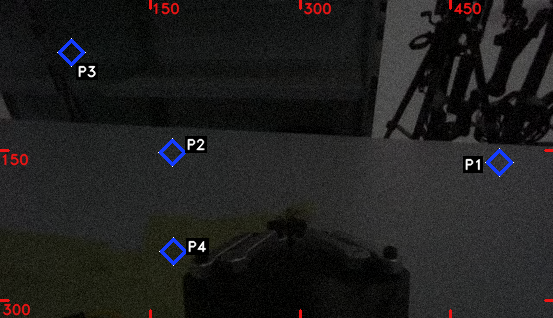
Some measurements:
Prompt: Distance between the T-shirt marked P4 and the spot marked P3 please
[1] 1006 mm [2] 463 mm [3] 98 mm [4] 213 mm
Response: 1

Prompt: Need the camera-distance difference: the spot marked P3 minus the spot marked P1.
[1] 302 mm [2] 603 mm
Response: 2

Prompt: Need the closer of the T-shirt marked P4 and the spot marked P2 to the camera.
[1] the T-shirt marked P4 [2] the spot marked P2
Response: 1

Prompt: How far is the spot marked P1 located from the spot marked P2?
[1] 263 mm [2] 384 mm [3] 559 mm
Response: 2

